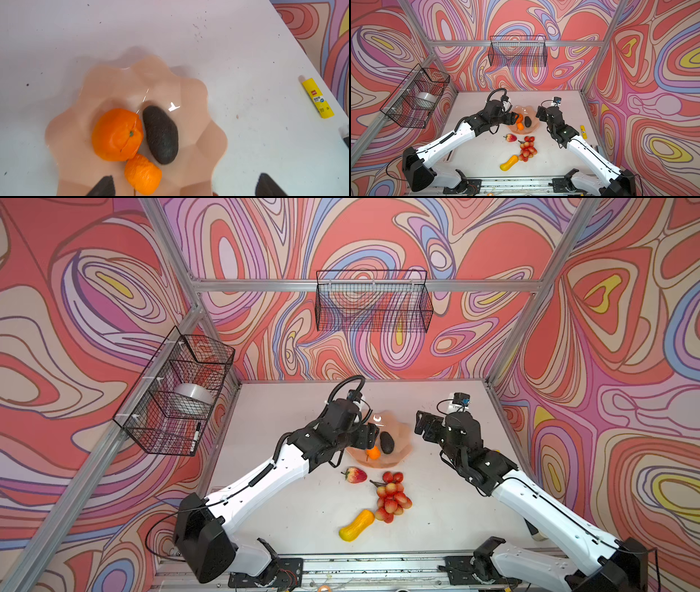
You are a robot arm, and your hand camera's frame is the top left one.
Question: What's the straight-line gap from fingertip to the fruit bowl at (73, 137)? Answer in a sentence.
Answer: It measures 23.2 centimetres.

